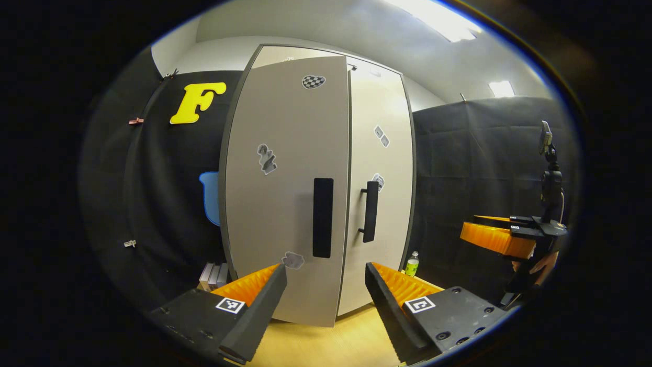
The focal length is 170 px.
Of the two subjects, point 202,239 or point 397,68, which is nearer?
point 202,239

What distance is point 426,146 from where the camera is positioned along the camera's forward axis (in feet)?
3.673

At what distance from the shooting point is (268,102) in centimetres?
31.0

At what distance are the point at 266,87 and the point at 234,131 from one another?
0.138m

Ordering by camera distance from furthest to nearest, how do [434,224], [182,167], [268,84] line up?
[434,224], [182,167], [268,84]

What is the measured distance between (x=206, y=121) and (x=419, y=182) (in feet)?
4.912

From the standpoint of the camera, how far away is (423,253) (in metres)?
1.013

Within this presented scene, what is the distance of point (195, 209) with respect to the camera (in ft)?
2.194

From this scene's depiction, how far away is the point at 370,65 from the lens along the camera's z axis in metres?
0.457

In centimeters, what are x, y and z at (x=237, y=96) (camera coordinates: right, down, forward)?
(-22.5, -25.7, 33.1)

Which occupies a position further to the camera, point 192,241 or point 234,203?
point 192,241

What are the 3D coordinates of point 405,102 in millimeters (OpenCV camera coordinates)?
(281, -328, 479)

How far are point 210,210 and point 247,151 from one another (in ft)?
2.104

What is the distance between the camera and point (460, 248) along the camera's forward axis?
771 millimetres

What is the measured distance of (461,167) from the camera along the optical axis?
2.826 feet

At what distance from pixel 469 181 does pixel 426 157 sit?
410mm

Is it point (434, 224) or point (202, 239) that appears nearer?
point (202, 239)

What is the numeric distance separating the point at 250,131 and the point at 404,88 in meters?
0.565

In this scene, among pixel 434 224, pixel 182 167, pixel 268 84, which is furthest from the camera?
pixel 434 224

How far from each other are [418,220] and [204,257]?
147.2 centimetres

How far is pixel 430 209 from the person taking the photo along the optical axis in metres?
1.046

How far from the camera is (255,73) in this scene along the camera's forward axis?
0.322 metres

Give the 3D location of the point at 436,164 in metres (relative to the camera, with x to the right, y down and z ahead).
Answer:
(0.819, -0.170, 1.045)
